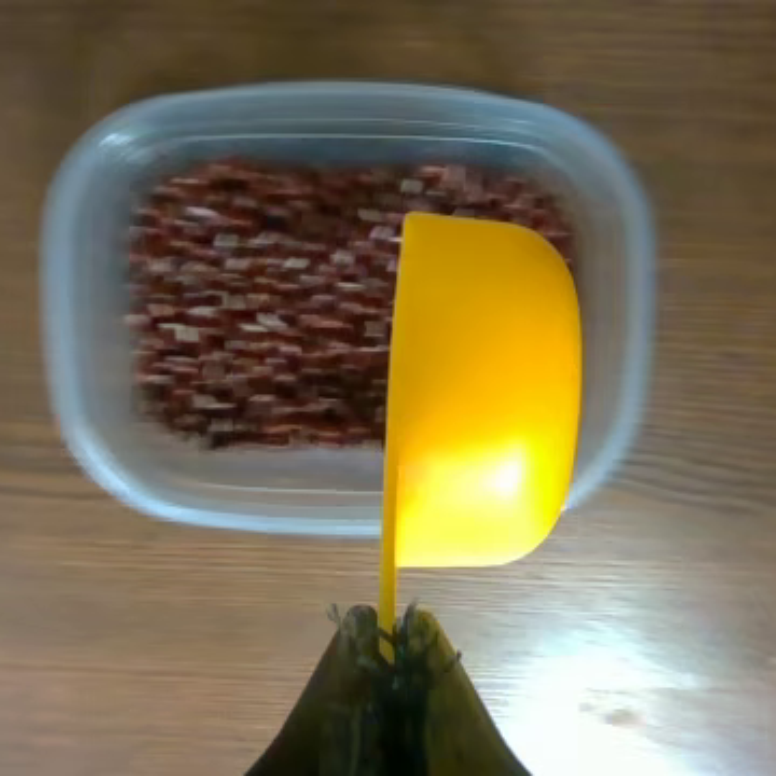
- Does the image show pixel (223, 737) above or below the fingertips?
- below
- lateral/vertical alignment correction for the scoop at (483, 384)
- 1.2 cm to the right / 2.9 cm up
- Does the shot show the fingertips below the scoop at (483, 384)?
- yes
